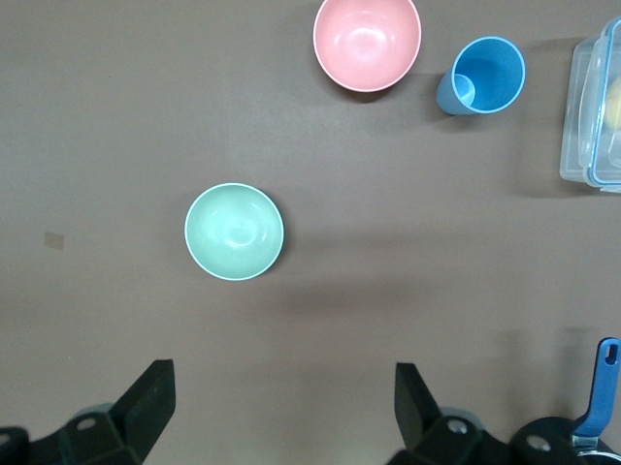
Input: Which way does the green bowl at (x=234, y=223) have to go in the picture to reach the pink bowl at (x=365, y=39)? Up or down?
Output: Up.
Input: Is the green bowl at (x=234, y=223) narrower than a width of 58 mm? Write 1 for yes and 0 for no.
Output: 0
Input: Answer right or left: where is the pink bowl at (x=365, y=39) relative to the green bowl at (x=234, y=223) in the photo?
Output: Right.
